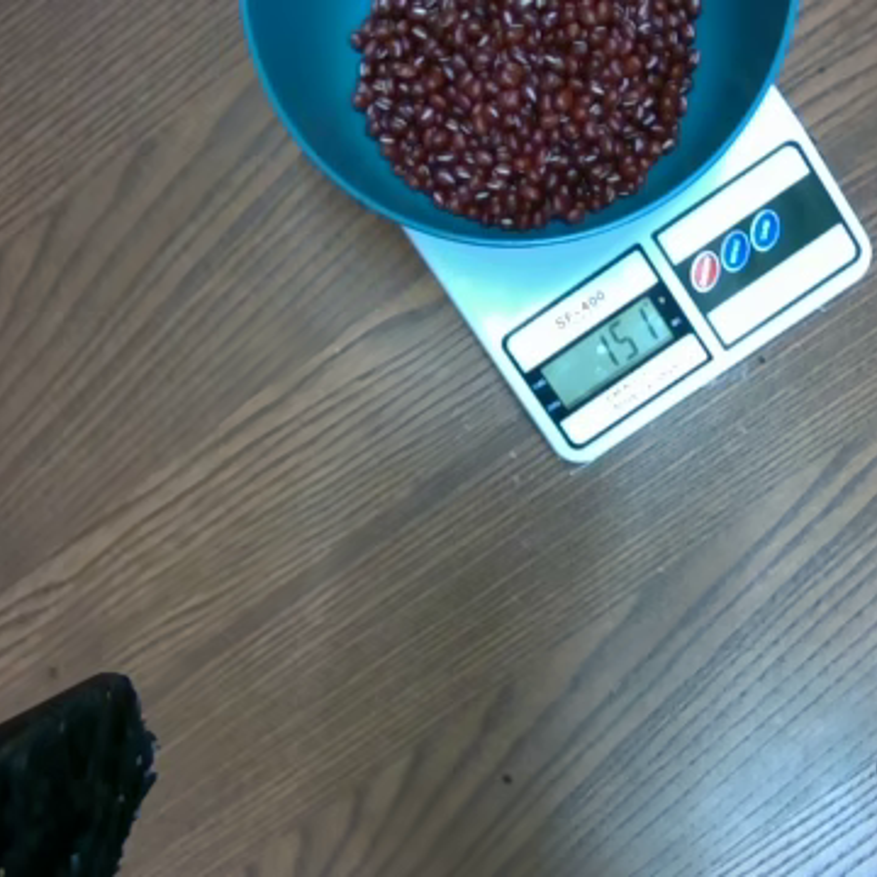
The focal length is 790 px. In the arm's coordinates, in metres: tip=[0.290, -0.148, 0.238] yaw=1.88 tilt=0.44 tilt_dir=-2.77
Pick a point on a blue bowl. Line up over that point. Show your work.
Blue bowl: pixel (300, 62)
Where the gripper would land: (548, 511)
Gap right in the picture ≈ -0.083 m
Gap up in the picture ≈ 0.157 m
Picture right, in the arm's axes = (cos(yaw), sin(yaw)) = (cos(1.88), sin(1.88)) = (-0.304, 0.953)
Picture up, in the arm's axes = (-sin(yaw), cos(yaw)) = (-0.953, -0.304)
Move = gap right × picture right + gap up × picture up = -0.083 × (-0.304, 0.953) + 0.157 × (-0.953, -0.304) = (-0.124, -0.127) m
Target = tip + move = (0.290, -0.148) + (-0.124, -0.127) = (0.166, -0.275) m
Distance to move = √((-0.124)² + (-0.127)²) = 0.177 m
Lined up already (within 0.02 m)? 0.177 ≥ 0.02, so no
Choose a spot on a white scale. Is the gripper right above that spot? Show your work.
White scale: pixel (615, 315)
Where the gripper would land: (548, 511)
Gap right in the picture ≈ 0.026 m
Gap up in the picture ≈ 0.082 m
Picture right, in the arm's axes = (cos(yaw), sin(yaw)) = (cos(1.88), sin(1.88)) = (-0.304, 0.953)
Picture up, in the arm's axes = (-sin(yaw), cos(yaw)) = (-0.953, -0.304)
Move = gap right × picture right + gap up × picture up = 0.026 × (-0.304, 0.953) + 0.082 × (-0.953, -0.304) = (-0.086, 0.000) m
Target = tip + move = (0.290, -0.148) + (-0.086, 0.000) = (0.204, -0.148) m
Distance to move = √((-0.086)² + 0.000²) = 0.086 m
Lined up (within 0.02 m)? 0.086 ≥ 0.02, so no
